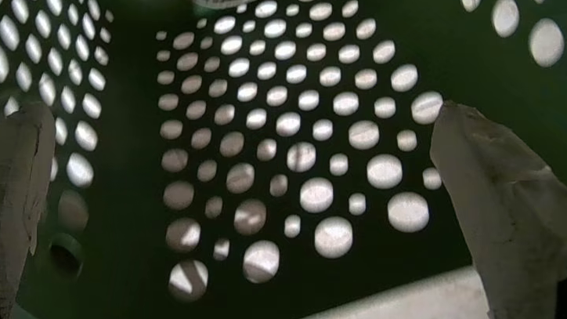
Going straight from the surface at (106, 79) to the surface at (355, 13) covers 7.5 in.
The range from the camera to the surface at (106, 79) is 14.1 in.
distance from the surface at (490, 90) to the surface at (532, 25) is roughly 1.5 in
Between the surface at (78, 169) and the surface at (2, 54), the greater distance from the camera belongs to the surface at (78, 169).
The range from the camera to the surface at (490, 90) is 11.2 in.
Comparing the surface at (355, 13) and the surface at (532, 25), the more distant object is the surface at (355, 13).
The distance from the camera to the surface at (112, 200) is 11.2 in.
